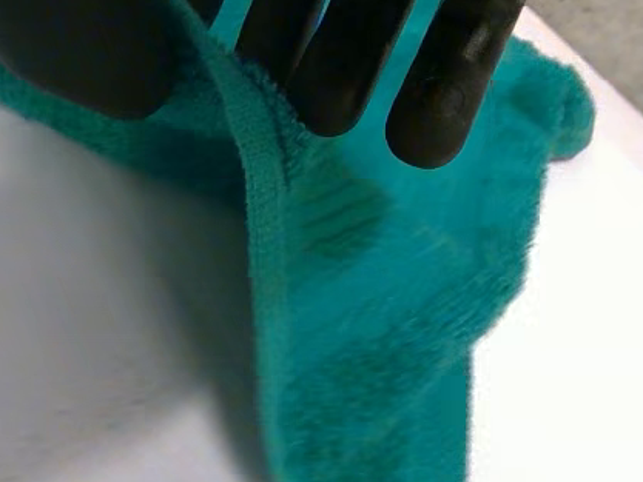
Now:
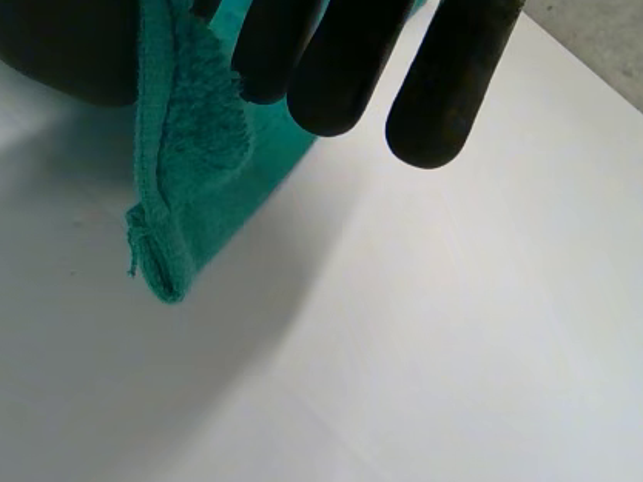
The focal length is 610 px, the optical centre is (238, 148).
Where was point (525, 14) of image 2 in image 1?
out of view
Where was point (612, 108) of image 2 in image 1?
out of view
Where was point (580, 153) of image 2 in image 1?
out of view
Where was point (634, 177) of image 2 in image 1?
out of view
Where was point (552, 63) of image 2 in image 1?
out of view
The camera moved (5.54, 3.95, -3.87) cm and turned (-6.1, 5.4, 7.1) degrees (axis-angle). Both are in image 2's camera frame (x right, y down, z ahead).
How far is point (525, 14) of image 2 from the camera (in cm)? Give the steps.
In image 1: out of view, so can't triangulate
Depth by eye ≈ 58.0 cm
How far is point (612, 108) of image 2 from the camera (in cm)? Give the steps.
In image 1: out of view, so can't triangulate
Depth by eye ≈ 54.4 cm
